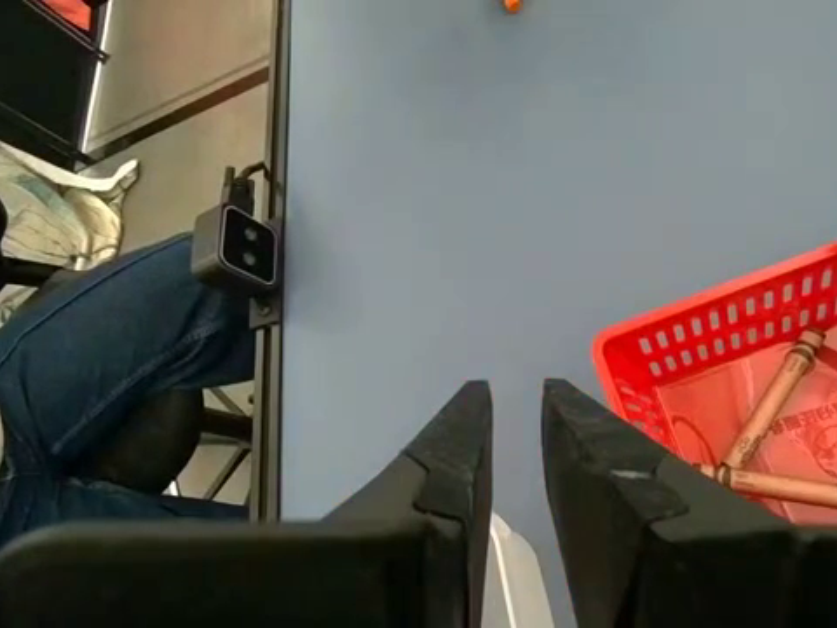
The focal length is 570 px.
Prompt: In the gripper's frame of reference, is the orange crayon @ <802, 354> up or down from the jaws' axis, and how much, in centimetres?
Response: Shift 4.3 cm down.

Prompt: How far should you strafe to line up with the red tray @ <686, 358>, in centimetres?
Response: Should be 8.5 cm to the right.

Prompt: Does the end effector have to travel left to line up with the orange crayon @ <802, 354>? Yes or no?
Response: no

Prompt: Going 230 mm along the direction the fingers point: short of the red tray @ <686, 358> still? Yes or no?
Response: no

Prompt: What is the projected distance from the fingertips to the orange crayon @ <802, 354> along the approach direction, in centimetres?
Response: That'd be 11.5 cm.

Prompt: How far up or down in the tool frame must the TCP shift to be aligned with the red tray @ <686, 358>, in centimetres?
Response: The gripper should go 4.9 cm down.

